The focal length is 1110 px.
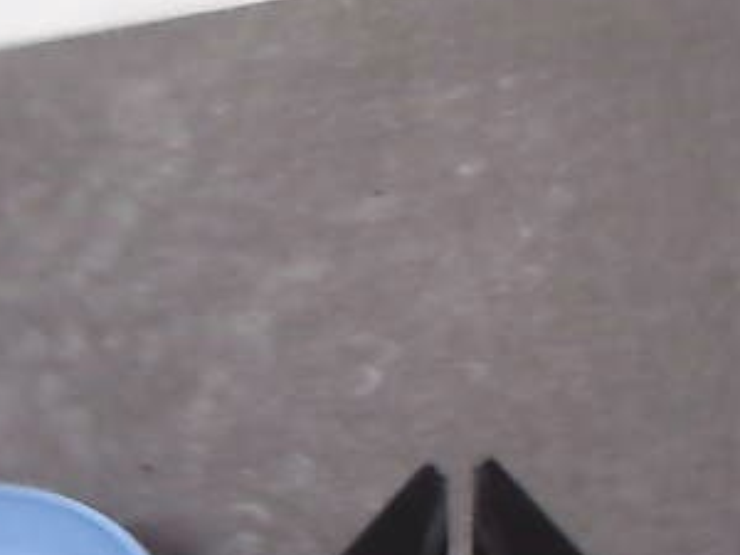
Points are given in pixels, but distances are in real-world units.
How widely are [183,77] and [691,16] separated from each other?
284 millimetres

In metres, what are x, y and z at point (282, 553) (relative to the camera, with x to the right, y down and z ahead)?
(-0.023, 0.075, 0.308)

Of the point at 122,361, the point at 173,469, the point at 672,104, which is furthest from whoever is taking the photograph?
the point at 672,104

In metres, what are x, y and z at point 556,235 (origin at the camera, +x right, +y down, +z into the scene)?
(0.069, -0.016, 0.408)

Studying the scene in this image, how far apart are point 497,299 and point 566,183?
0.080 metres

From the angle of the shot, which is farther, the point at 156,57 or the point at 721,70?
the point at 156,57

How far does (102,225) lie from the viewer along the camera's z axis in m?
0.501

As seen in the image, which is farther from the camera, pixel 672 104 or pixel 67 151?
pixel 67 151

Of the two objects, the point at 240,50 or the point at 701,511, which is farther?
the point at 240,50

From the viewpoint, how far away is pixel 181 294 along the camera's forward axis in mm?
435

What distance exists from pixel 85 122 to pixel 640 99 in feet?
0.990

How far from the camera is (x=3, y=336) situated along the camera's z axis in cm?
44.1

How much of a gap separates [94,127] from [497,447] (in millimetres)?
359

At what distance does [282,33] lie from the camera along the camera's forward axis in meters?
0.664

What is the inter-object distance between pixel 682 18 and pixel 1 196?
1.137ft

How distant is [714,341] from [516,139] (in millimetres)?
170

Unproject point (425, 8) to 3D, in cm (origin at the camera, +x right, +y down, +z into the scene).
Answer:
(3.2, -15.8, 64.7)

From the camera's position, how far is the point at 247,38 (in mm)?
669

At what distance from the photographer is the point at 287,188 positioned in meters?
0.490

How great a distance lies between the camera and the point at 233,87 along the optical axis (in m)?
0.607

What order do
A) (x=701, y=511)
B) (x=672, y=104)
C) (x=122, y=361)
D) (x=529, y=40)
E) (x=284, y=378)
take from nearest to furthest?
(x=701, y=511) → (x=284, y=378) → (x=122, y=361) → (x=672, y=104) → (x=529, y=40)

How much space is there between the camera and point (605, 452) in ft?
1.010

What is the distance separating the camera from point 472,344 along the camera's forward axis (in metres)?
0.365
